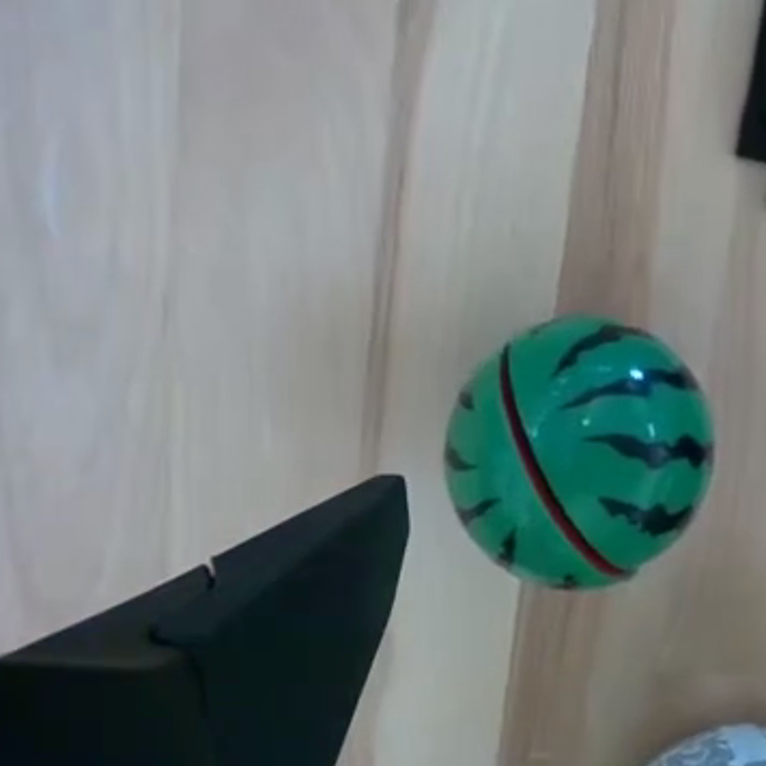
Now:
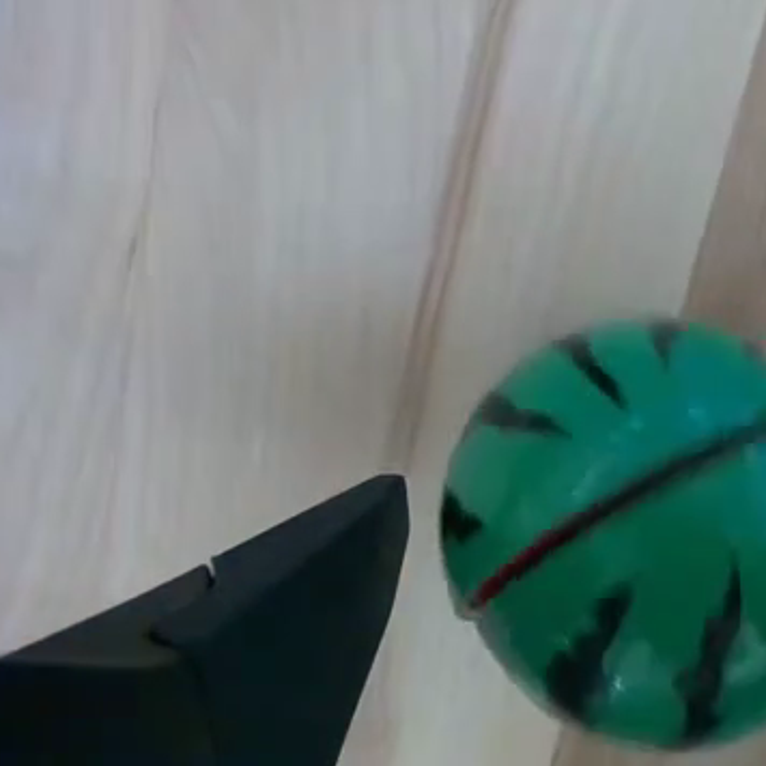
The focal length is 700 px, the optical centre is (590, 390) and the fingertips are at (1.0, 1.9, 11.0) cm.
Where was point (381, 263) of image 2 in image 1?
[342, 288]
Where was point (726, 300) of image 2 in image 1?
[587, 290]
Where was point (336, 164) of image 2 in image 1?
[301, 222]
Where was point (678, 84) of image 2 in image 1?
[532, 144]
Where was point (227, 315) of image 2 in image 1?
[237, 340]
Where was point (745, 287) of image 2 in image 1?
[599, 279]
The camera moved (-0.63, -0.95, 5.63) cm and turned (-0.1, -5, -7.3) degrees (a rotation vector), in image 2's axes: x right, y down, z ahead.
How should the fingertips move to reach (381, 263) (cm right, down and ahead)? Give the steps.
Match in image 1: (342, 288)
Lens distortion: small
With the camera's turn undone = (342, 288) rotated by (0.1, 5, 7.3) degrees = (423, 263)
Parallax in x = 423 - 381 = 42 px
Pixels from centre = 423 - 590 = -167 px
Depth = (focal length * move right - pixels from centre * move ahead) / parallax = (700 * (-0.63) - (-167) * 5.63) / 42 = (-441 - (-940.21)) / 42 = 499.21 / 42 = 11.9 cm
Right of the camera = (x - centre x) * depth / focal length = (381 - 590) * 11.9 / 700 = -3.6 cm
Down from the camera = (y - centre y) * depth / focal length = (263 - 390) * 11.9 / 700 = -2.2 cm
Offset = (right, down, depth) - fingertips = (-3.6, -2.2, 11.9) - (1.0, 1.9, 11.0) = (-4.6, -4.1, 0.9) cm
If I closed now, would that point be between the fingertips? no
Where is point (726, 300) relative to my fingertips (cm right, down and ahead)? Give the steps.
Match in image 1: (587, 290)
Lens distortion: small
With the camera's turn undone = (587, 290) rotated by (0.1, 5, 7.3) degrees = (661, 293)
Parallax in x = 661 - 726 = -65 px
Pixels from centre = 661 - 590 = 71 px
Depth = (focal length * move right - pixels from centre * move ahead) / parallax = (700 * (-0.63) - 71 * 5.63) / (-65) = (-441 - 399.73) / (-65) = -840.73 / (-65) = 12.9 cm
Right of the camera = (x - centre x) * depth / focal length = (726 - 590) * 12.9 / 700 = 2.5 cm
Down from the camera = (y - centre y) * depth / focal length = (300 - 390) * 12.9 / 700 = -1.7 cm
Offset = (right, down, depth) - fingertips = (2.5, -1.7, 12.9) - (1.0, 1.9, 11.0) = (1.5, -3.6, 1.9) cm
If I closed now, would that point be between the fingertips? no
